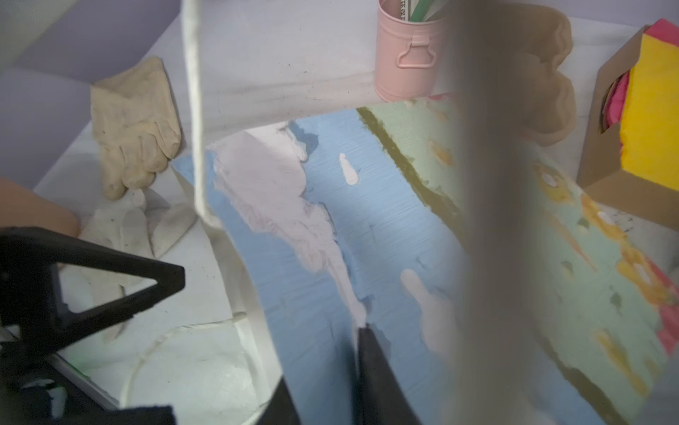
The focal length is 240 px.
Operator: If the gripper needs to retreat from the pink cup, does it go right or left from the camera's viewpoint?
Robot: left
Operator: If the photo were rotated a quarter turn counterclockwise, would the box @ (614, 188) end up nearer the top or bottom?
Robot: top
